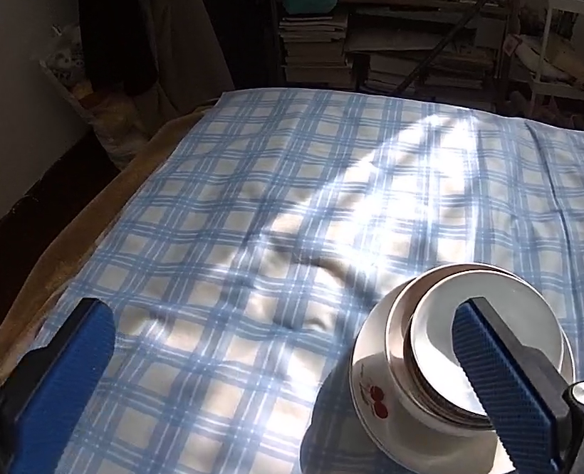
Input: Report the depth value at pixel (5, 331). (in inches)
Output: I'd say 19.8 in.
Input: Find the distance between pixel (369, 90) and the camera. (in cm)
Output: That's 122.6 cm.
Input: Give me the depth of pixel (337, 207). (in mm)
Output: Estimated at 478 mm.
